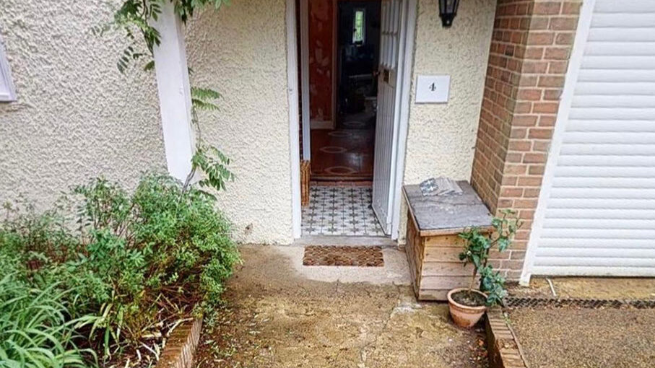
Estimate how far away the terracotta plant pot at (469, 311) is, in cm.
315.0
